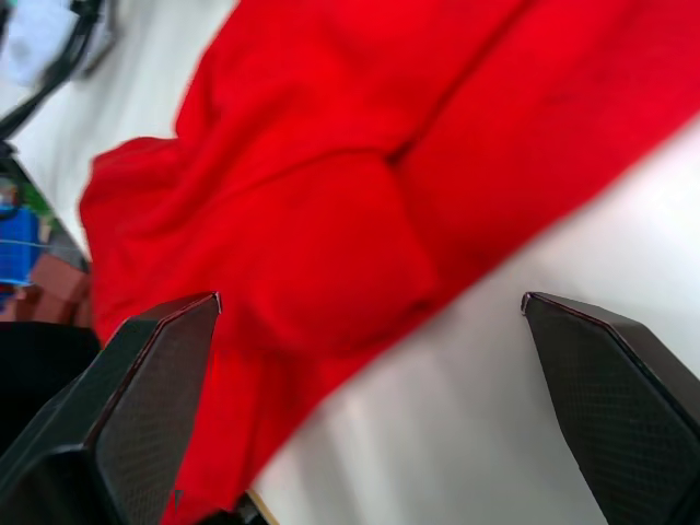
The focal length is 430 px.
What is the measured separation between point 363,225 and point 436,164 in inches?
0.93

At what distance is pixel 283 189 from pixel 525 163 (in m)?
0.07

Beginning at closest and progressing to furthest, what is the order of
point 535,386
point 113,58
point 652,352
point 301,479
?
point 652,352
point 535,386
point 301,479
point 113,58

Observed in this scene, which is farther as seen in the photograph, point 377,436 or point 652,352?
point 377,436

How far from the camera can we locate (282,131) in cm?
13.3

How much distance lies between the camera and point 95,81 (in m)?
0.30

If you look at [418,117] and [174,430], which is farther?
[418,117]

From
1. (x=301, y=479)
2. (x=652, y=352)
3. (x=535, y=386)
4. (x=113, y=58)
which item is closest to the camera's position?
(x=652, y=352)

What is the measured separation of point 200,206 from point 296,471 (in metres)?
0.10

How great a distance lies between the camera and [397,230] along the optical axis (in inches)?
3.98

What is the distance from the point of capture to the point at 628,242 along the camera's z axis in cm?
9.1

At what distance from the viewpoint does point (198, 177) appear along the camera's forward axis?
5.77 inches

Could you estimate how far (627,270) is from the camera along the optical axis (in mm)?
91

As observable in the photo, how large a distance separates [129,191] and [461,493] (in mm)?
176

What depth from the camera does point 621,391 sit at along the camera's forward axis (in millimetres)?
66

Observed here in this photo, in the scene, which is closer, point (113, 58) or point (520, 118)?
point (520, 118)

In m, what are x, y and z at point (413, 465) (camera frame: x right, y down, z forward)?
(0.016, 0.054, 0.111)

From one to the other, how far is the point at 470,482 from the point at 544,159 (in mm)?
76

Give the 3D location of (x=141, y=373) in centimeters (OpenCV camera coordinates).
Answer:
(-3.1, 1.7, 6.3)

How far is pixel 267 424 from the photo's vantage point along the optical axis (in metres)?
0.13

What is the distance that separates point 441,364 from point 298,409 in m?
0.05

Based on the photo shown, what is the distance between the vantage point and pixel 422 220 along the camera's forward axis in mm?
103

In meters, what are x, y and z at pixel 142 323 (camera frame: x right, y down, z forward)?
(-0.035, 0.011, 0.072)
